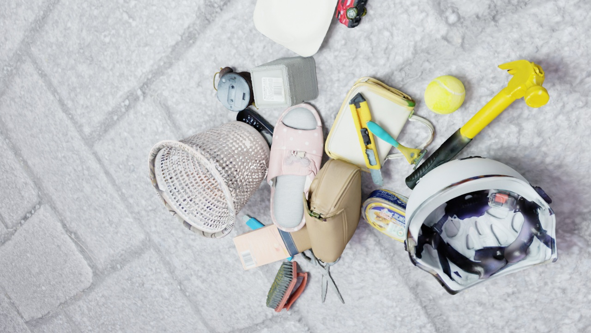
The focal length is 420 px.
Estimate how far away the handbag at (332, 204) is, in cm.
82.7
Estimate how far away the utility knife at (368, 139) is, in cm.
77.7
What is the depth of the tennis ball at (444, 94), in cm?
71.9
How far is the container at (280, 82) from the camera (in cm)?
82.1
